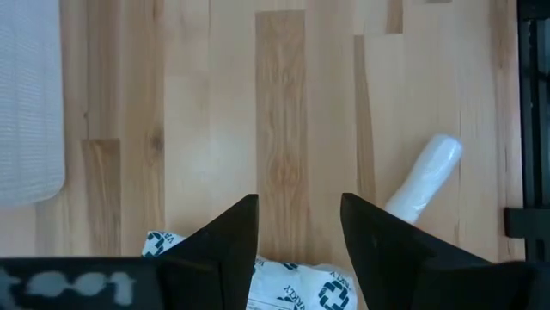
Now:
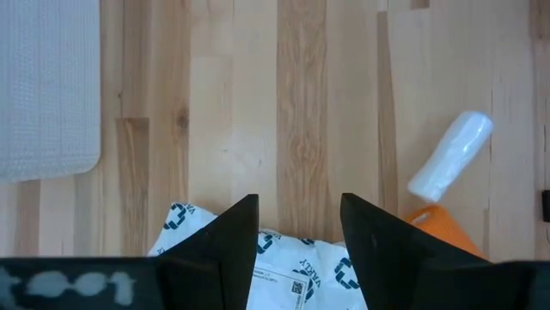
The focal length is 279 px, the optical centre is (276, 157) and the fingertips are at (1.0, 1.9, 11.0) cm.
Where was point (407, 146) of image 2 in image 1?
[385, 169]
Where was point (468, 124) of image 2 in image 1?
[441, 147]
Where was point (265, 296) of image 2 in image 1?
out of view
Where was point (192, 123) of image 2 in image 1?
[166, 145]
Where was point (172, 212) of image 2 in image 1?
[149, 242]
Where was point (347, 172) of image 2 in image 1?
[327, 195]
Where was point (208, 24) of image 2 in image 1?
[182, 40]
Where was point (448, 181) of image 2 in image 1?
[423, 203]
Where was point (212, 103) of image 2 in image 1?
[188, 124]
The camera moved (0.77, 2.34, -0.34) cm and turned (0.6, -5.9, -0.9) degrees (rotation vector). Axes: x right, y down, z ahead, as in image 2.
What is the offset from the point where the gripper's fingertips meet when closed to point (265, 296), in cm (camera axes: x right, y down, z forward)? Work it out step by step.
Same point in image 1: out of view, so can't triangulate
Depth ~ 21.1 cm
Right of the camera = (x - centre x) * depth / focal length = (265 - 276) * 21.1 / 279 = -0.8 cm
Down from the camera = (y - centre y) * depth / focal length = (296 - 157) * 21.1 / 279 = 10.5 cm
From the fingertips = (right, down, depth) - fingertips = (-0.8, 10.5, 21.1) - (1.0, 1.9, 11.0) = (-1.8, 8.6, 10.1) cm
Between the fingers? no
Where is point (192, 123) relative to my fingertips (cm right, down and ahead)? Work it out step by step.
Same point in image 1: (166, 145)
Lens distortion: small
Without the rotation = (166, 145) rotated by (-0.6, 5.9, 0.9) degrees = (198, 147)
Disparity in y = 147 - 123 = 24 px
Pixels from centre = 147 - 157 = -10 px
Depth = (focal length * move down - pixels from centre * move ahead) / disparity = (279 * 2.34 - (-10) * (-0.34)) / 24 = (652.86 - 3.4) / 24 = 649.46 / 24 = 27.1 cm
Right of the camera = (x - centre x) * depth / focal length = (192 - 276) * 27.1 / 279 = -8.2 cm
Down from the camera = (y - centre y) * depth / focal length = (123 - 157) * 27.1 / 279 = -3.3 cm
From the fingertips = (right, down, depth) - fingertips = (-8.2, -3.3, 27.1) - (1.0, 1.9, 11.0) = (-9.2, -5.2, 16.1) cm
Between the fingers? no
